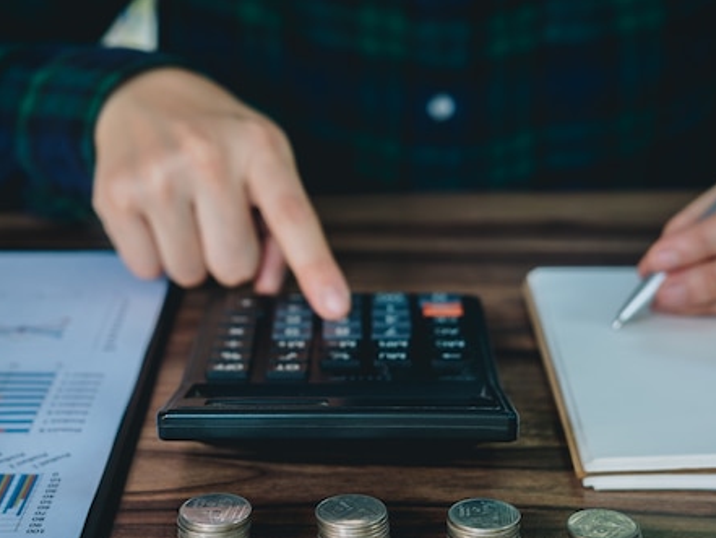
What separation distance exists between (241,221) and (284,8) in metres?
0.47

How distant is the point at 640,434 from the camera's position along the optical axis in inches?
17.0

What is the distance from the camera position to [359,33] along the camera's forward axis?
100 centimetres

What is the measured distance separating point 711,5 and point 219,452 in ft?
2.65

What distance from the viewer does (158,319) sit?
568 mm

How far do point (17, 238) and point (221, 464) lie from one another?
0.36m

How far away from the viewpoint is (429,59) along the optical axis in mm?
1002

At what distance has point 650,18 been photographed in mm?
1032

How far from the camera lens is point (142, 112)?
66cm

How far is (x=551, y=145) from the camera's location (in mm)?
1051

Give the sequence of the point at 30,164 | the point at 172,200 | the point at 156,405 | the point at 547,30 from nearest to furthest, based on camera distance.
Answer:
the point at 156,405 < the point at 172,200 < the point at 30,164 < the point at 547,30

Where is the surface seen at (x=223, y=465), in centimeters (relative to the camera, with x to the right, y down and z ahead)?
(-6, 8, 43)

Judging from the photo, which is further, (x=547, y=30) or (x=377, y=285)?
(x=547, y=30)

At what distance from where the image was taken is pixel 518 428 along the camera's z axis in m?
0.43

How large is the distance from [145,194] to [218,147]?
50 millimetres

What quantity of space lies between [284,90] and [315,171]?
0.08 meters

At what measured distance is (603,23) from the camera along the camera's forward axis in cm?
102

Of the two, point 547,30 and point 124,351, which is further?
point 547,30

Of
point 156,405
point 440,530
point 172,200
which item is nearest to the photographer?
point 440,530

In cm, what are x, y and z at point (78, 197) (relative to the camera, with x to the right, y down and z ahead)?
(-20, -5, 76)

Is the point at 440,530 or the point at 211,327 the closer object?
the point at 440,530

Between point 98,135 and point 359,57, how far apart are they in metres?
0.38

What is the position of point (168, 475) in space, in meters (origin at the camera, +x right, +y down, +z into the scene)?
(-0.08, 0.08, 0.42)
